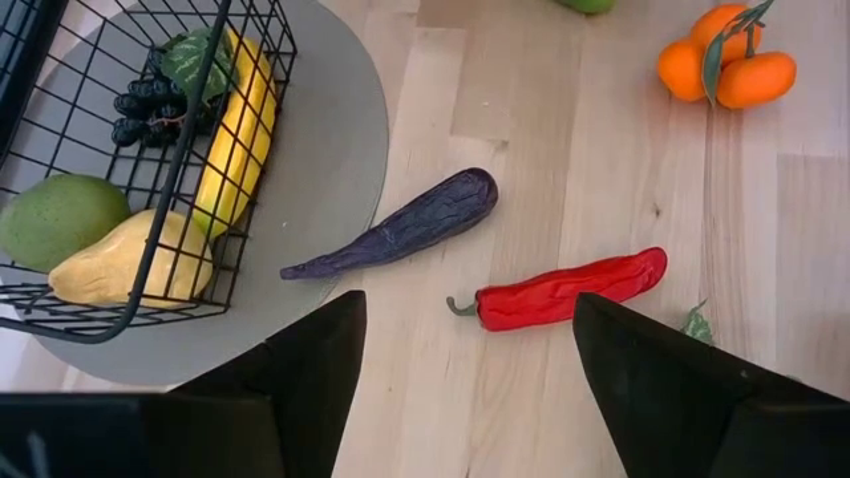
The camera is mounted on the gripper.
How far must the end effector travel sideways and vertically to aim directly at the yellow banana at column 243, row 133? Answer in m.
0.157 m to the left, 0.021 m up
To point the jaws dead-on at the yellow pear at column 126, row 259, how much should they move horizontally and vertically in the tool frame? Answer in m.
0.202 m to the left, 0.047 m down
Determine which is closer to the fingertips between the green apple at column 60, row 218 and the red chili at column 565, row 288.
The red chili
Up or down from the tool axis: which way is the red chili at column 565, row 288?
Down
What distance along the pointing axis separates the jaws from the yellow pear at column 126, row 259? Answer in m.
0.153 m
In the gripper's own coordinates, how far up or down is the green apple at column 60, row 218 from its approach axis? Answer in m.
0.031 m down
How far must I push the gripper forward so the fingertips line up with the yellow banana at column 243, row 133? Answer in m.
0.250 m
